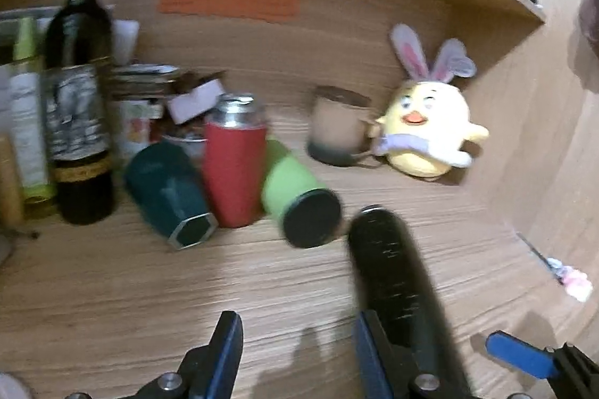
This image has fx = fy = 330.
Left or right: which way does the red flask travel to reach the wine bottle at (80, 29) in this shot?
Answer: left
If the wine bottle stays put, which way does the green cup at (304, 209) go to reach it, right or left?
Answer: left
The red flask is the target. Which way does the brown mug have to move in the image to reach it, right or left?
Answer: left
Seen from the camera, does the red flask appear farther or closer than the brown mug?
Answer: closer
